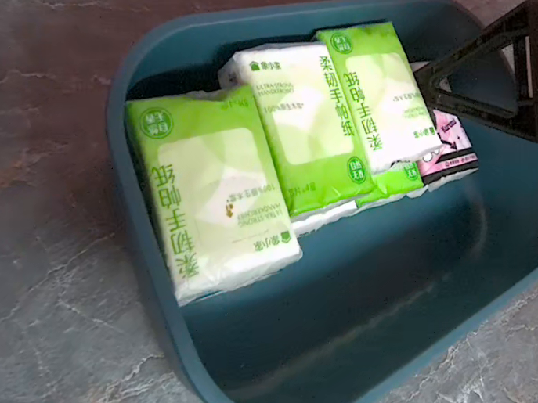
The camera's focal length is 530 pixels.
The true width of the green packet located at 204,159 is 0.050 m.
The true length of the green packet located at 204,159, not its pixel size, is 0.073 m.
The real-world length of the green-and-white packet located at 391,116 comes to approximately 0.073 m.
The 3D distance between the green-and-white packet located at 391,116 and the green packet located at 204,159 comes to 0.104 m.
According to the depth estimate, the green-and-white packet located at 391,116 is 0.272 m from the camera.
